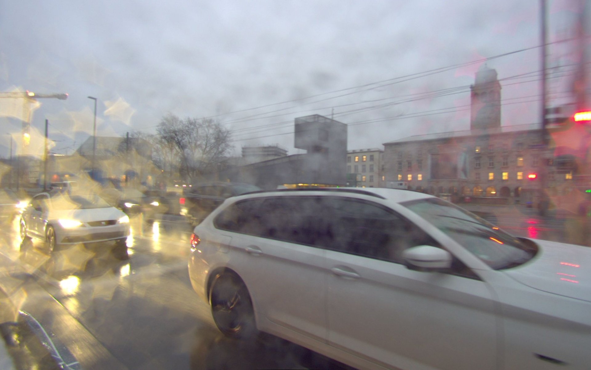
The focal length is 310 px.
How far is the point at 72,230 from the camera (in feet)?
24.9

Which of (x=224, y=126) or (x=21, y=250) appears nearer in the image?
(x=21, y=250)

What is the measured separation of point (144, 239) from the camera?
1491 centimetres

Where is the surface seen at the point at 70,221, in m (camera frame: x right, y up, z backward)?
(-5.51, -0.91, -7.69)

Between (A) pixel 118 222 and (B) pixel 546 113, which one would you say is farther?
(B) pixel 546 113

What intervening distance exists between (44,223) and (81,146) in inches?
1054

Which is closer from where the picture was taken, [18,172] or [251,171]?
[18,172]

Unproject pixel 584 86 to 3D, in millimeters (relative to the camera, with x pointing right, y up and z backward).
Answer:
(7313, 2361, -7660)

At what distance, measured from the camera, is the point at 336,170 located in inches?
2098

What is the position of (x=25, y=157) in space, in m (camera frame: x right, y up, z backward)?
(-36.08, 3.44, -41.69)

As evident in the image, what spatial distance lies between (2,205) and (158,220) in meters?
7.73

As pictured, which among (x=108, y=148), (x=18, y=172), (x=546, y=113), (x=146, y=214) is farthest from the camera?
(x=108, y=148)

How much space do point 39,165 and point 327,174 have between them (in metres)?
38.2

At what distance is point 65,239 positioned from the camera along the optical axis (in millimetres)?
7566

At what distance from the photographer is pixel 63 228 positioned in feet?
24.7

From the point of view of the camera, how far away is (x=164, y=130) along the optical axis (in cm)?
7168

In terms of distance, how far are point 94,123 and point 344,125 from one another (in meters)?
40.0

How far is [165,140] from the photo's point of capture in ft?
234

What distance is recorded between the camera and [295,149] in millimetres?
51798

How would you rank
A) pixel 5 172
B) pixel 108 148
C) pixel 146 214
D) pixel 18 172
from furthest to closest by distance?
pixel 108 148 → pixel 5 172 → pixel 18 172 → pixel 146 214

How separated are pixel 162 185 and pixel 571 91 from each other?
5675 cm

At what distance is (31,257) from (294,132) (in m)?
45.3

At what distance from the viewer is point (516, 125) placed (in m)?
17.0
